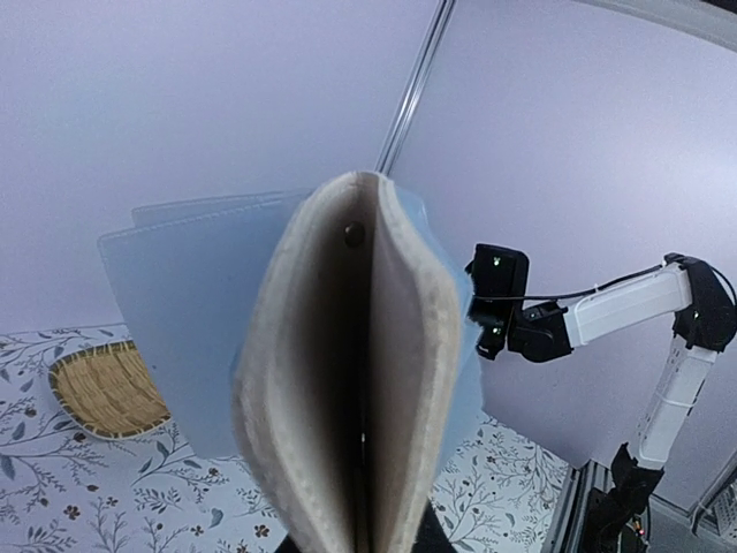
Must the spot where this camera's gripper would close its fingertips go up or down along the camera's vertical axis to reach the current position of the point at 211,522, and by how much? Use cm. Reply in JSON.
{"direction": "down", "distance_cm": 20.7}

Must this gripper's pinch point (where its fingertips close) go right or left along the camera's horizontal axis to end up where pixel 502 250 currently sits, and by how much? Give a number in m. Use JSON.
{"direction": "right", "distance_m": 0.161}

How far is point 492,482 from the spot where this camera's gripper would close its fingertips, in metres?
0.566

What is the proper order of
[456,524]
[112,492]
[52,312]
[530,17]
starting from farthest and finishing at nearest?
[530,17] > [52,312] > [456,524] > [112,492]

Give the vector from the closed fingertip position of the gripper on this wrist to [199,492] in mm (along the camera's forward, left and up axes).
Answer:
(262, 181, -190)

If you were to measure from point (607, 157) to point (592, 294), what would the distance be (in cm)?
39.8

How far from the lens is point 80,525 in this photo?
0.808 feet

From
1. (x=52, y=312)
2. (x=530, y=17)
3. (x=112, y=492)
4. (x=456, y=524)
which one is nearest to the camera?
(x=112, y=492)

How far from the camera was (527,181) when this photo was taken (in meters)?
0.758

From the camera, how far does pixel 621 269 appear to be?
653 millimetres

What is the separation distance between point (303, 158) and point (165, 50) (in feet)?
1.170

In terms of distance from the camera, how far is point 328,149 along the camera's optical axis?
79.5cm

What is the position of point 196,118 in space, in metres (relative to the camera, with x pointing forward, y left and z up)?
(0.541, 0.263, 0.238)

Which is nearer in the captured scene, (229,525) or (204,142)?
(229,525)

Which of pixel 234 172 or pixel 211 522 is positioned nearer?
pixel 211 522

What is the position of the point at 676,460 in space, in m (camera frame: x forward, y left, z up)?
(0.562, -0.637, -0.387)

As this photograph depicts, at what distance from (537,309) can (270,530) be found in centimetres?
40.3

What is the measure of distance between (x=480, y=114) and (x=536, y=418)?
68.0 centimetres

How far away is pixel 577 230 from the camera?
0.703 m

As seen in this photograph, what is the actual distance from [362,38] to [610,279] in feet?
2.285

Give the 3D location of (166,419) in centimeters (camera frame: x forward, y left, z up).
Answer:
(39.5, 23.1, -17.3)

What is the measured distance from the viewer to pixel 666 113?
0.576 meters

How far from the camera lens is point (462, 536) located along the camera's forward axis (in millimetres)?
415

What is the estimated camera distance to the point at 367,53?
747 mm

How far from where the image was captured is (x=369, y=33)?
0.722m

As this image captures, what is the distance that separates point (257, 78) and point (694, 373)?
2.593 ft

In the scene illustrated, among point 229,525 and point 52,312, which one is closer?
point 229,525
